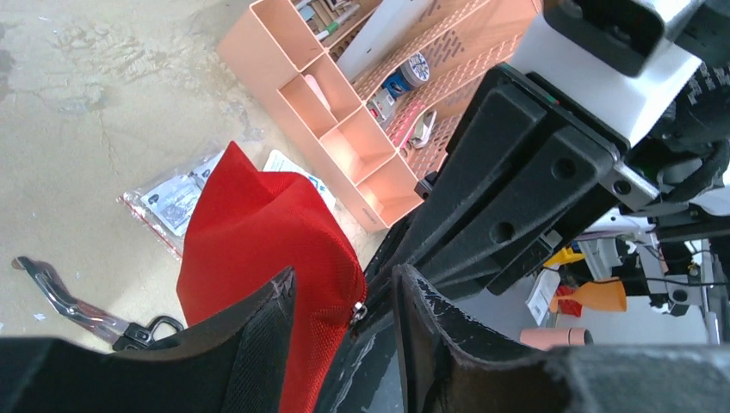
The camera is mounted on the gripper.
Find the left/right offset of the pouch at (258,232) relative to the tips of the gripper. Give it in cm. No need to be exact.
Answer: Left: 5 cm
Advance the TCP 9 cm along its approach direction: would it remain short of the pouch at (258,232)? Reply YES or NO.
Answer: NO
